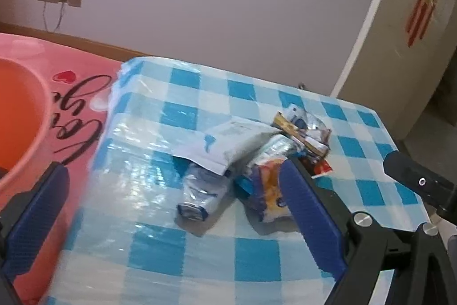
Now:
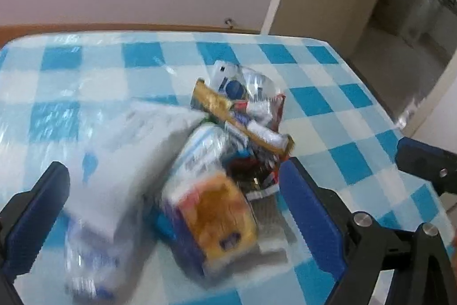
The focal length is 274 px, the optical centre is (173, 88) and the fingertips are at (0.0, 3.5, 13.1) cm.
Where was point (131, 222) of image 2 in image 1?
[226, 178]
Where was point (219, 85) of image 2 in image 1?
[290, 119]
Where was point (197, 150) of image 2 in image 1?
[274, 146]
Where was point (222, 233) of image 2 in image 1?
[279, 194]
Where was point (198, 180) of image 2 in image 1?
[273, 158]
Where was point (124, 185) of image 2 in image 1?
[232, 152]
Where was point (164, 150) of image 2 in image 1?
[256, 140]
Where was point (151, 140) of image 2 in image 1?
[249, 134]
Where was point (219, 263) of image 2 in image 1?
[272, 215]
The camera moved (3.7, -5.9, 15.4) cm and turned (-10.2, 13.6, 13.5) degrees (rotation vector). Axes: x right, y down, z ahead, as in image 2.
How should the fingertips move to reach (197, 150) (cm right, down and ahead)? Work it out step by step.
Same point in image 1: (274, 146)
Lens distortion: small
With the camera's turn undone = (274, 146) rotated by (10.2, -13.6, -13.5) degrees = (209, 79)
Disparity in y = 79 - 150 = -71 px
Pixels from centre = 79 - 88 = -9 px
Depth = (focal length * move down - pixels from centre * move ahead) / disparity = (274 * (-5.9) - (-9) * 15.4) / (-71) = (-1616.6 - (-138.6)) / (-71) = -1478 / (-71) = 20.8 cm
Right of the camera = (x - centre x) * depth / focal length = (197 - 173) * 20.8 / 274 = 1.8 cm
Down from the camera = (y - centre y) * depth / focal length = (150 - 88) * 20.8 / 274 = 4.7 cm
Offset = (right, down, depth) - fingertips = (1.8, 4.7, 20.8) - (0.0, 3.5, 13.1) = (1.8, 1.2, 7.7) cm
If I closed now, would that point be between the fingertips? no
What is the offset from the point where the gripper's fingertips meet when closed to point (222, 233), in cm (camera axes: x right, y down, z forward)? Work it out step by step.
Same point in image 1: (279, 194)
Lens distortion: noticeable, but triangulation still works here
With the camera's turn undone = (279, 194) rotated by (10.2, -13.6, -13.5) degrees = (221, 119)
Disparity in y = 119 - 233 = -114 px
Pixels from centre = 119 - 88 = 31 px
Depth = (focal length * move down - pixels from centre * move ahead) / disparity = (274 * (-5.9) - 31 * 15.4) / (-114) = (-1616.6 - 477.4) / (-114) = -2094 / (-114) = 18.4 cm
Right of the camera ≈ 3.7 cm
Down from the camera ≈ 11.0 cm
Offset = (right, down, depth) - fingertips = (3.7, 11.0, 18.4) - (0.0, 3.5, 13.1) = (3.7, 7.5, 5.3) cm
If I closed now, would that point be between the fingertips? no
